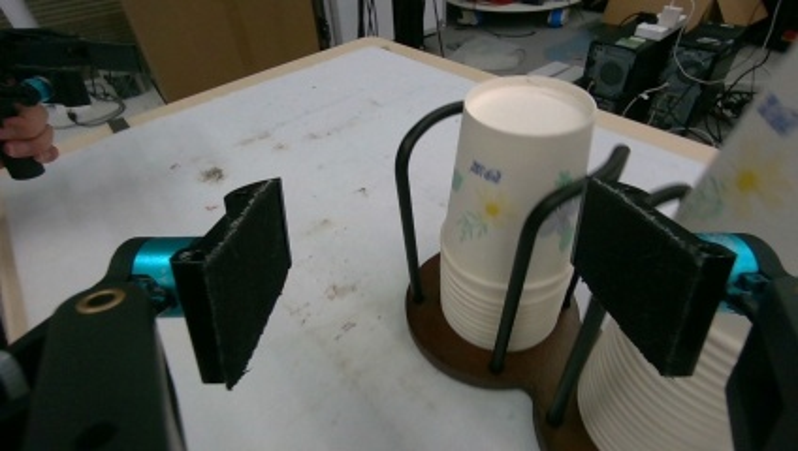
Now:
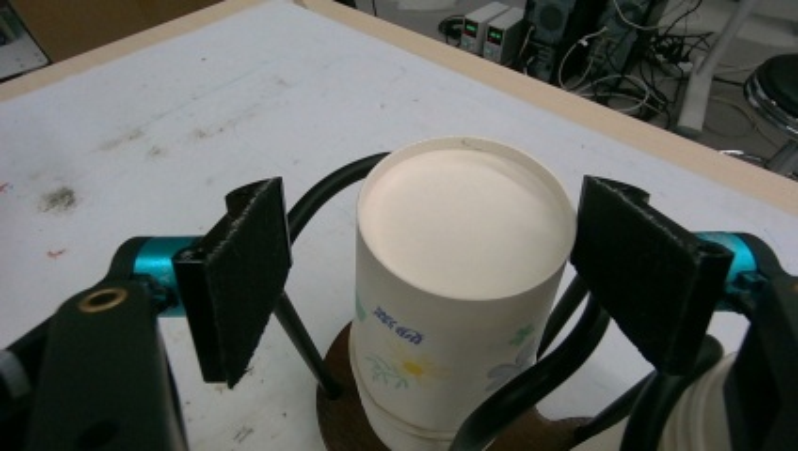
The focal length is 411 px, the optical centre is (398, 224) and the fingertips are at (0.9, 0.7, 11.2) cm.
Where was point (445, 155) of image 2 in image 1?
[514, 87]
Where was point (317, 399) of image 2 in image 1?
[406, 304]
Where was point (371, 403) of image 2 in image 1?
[453, 274]
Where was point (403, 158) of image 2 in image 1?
[489, 88]
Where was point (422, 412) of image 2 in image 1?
[493, 259]
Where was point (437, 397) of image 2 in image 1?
[506, 243]
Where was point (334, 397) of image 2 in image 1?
[419, 302]
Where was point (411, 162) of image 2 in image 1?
[494, 91]
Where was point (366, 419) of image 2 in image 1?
[443, 318]
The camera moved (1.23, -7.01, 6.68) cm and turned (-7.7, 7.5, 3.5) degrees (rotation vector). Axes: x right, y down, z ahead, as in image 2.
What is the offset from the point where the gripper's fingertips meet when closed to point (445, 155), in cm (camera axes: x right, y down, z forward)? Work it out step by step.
Match in image 1: (514, 87)
Lens distortion: small
Corrected for the turn = (514, 87) rotated by (7.7, -7.5, -3.5) degrees = (452, 22)
Parallax in y = 22 - 155 = -133 px
Pixels from centre = 22 - 224 = -202 px
Depth = (focal length · move down - pixels from centre · move ahead) / parallax = (411 · (-7.01) - (-202) · 6.68) / (-133) = (-2881.11 - (-1349.36)) / (-133) = -1531.75 / (-133) = 11.5 cm
Right of the camera = (x - centre x) · depth / focal length = (445 - 398) · 11.5 / 411 = 1.3 cm
Down from the camera = (y - centre y) · depth / focal length = (155 - 224) · 11.5 / 411 = -1.9 cm
Offset = (right, down, depth) - fingertips = (1.3, -1.9, 11.5) - (0.9, 0.7, 11.2) = (0.4, -2.6, 0.3) cm
Between the fingers? no
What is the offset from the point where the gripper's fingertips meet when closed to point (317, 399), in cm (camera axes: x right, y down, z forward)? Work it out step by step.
Match in image 1: (406, 304)
Lens distortion: small
Corrected for the turn = (406, 304) rotated by (7.7, -7.5, -3.5) degrees = (355, 249)
Parallax in y = 249 - 399 = -150 px
Pixels from centre = 249 - 224 = 25 px
Depth = (focal length · move down - pixels from centre · move ahead) / parallax = (411 · (-7.01) - 25 · 6.68) / (-150) = (-2881.11 - 167) / (-150) = -3048.11 / (-150) = 20.3 cm
Right of the camera = (x - centre x) · depth / focal length = (317 - 398) · 20.3 / 411 = -4.0 cm
Down from the camera = (y - centre y) · depth / focal length = (399 - 224) · 20.3 / 411 = 8.6 cm
Offset = (right, down, depth) - fingertips = (-4.0, 8.6, 20.3) - (0.9, 0.7, 11.2) = (-4.9, 7.9, 9.1) cm
Between the fingers? no
